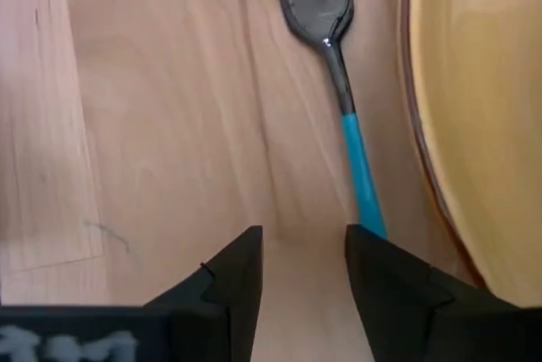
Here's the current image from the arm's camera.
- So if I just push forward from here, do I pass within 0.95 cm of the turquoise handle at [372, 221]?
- no
